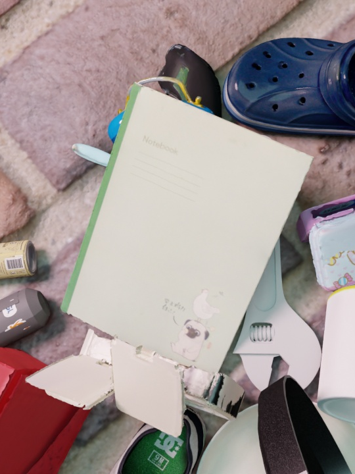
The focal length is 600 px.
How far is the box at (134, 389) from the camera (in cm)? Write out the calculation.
Edge pixels: (60, 360), (233, 418)
Actual size ~ 15.7 cm
Size in the image = sqrt((233 - 60)**2 + (418 - 360)**2) = 182 px
Depth = focal length * actual size / size in the image = 600 * 15.7 / 182 = 51.8 cm
